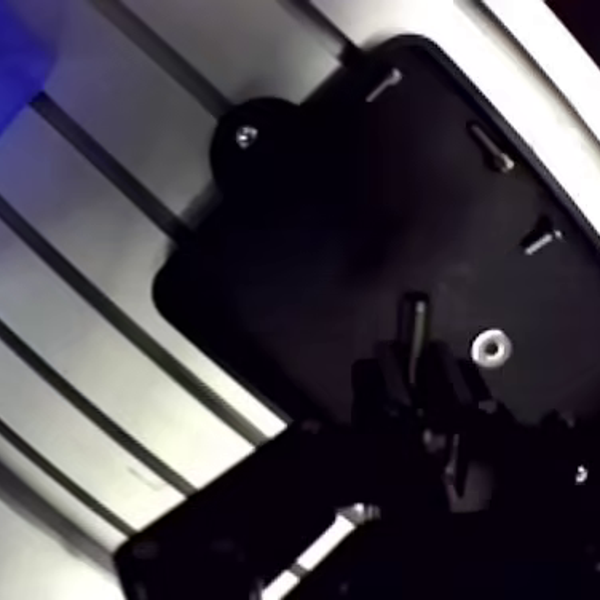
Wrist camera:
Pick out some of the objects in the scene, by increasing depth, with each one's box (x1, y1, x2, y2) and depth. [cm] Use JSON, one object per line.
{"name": "metal bolt", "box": [469, 123, 515, 174], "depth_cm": 22.1}
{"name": "silver metal washer", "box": [471, 329, 514, 369], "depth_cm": 25.8}

